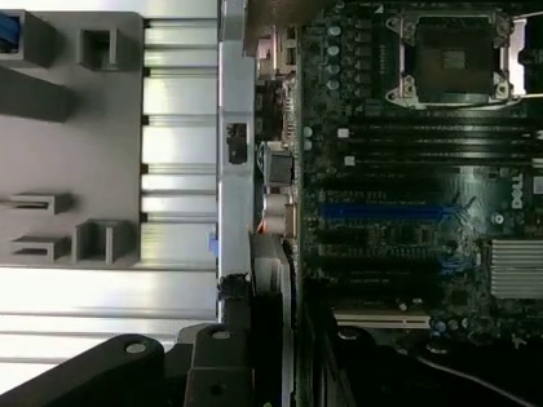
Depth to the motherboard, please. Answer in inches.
15.1 inches
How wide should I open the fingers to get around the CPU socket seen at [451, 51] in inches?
3.1 inches
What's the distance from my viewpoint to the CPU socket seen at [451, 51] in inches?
15.1 inches
